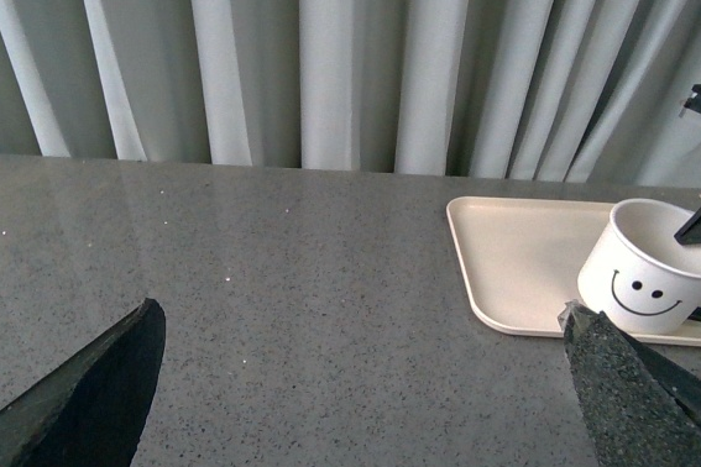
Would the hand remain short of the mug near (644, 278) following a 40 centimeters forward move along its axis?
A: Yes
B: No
B
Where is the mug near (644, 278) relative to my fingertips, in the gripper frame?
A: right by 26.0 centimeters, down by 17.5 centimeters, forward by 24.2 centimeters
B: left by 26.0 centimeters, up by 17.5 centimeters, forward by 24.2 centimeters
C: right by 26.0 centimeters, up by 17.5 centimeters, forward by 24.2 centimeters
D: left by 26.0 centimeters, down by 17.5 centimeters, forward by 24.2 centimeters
A
